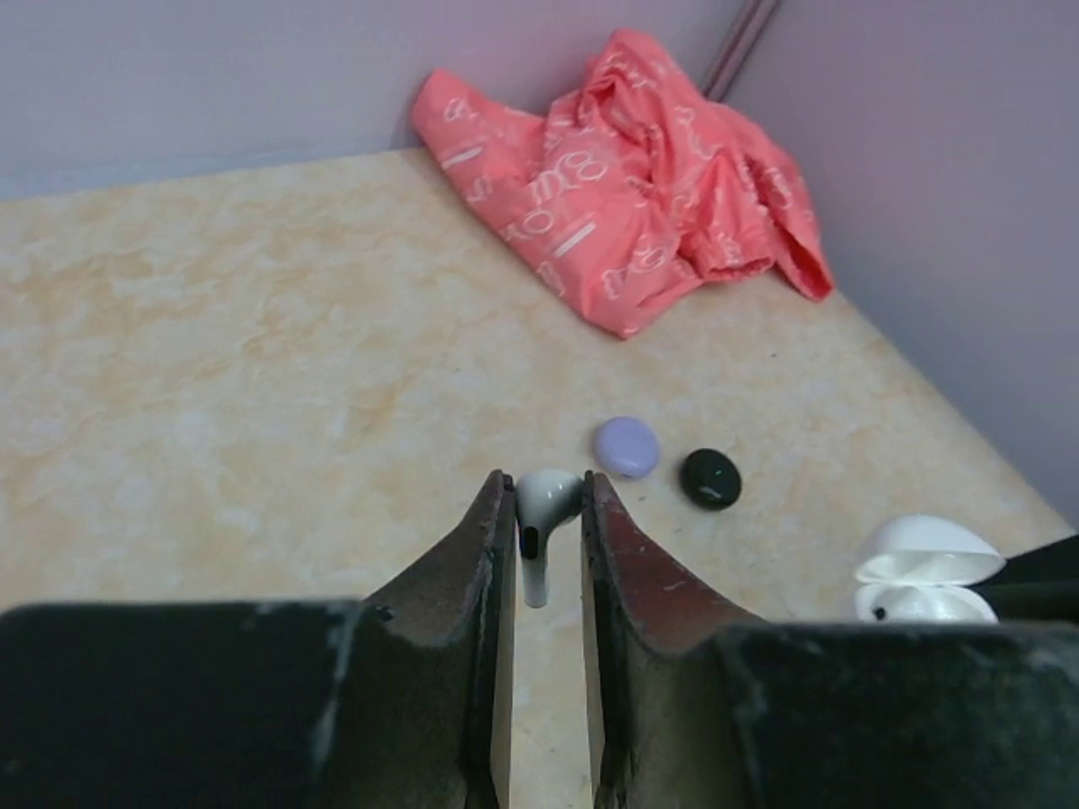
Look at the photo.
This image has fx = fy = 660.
Width-wise, the round lavender case comes in at 4.8 cm.
